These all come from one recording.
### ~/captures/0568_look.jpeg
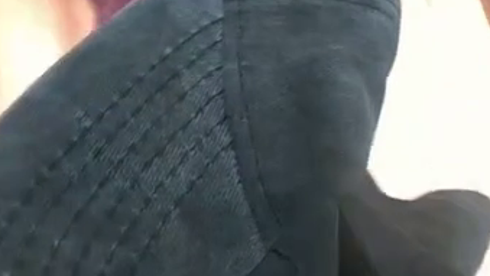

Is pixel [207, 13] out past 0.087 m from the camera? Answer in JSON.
{"value": true}
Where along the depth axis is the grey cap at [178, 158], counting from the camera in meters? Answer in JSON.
{"value_m": 0.110}
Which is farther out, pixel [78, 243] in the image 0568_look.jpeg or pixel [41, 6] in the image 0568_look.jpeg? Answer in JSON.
{"value": "pixel [41, 6] in the image 0568_look.jpeg"}
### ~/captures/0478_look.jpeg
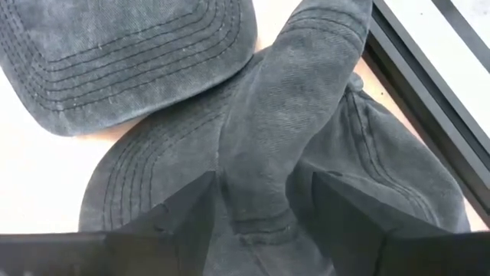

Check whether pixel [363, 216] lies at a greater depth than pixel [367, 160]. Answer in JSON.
{"value": false}
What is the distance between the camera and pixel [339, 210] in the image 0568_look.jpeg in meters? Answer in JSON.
{"value_m": 0.092}
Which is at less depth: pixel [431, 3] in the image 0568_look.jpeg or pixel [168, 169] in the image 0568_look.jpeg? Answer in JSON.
{"value": "pixel [168, 169] in the image 0568_look.jpeg"}
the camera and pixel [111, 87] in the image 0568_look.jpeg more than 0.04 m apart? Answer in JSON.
{"value": true}
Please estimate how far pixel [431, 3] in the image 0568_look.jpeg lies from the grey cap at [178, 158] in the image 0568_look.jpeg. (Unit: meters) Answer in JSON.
{"value_m": 0.303}
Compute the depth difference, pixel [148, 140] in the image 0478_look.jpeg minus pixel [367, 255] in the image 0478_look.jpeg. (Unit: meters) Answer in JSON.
{"value_m": 0.079}
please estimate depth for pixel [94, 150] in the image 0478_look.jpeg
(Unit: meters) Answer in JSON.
{"value_m": 0.174}
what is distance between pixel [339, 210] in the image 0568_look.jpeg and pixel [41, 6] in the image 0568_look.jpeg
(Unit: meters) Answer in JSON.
{"value_m": 0.248}
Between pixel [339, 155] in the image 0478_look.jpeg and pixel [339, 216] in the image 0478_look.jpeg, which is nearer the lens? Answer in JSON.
{"value": "pixel [339, 216] in the image 0478_look.jpeg"}
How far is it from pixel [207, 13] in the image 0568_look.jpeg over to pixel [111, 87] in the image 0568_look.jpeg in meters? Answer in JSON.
{"value_m": 0.030}
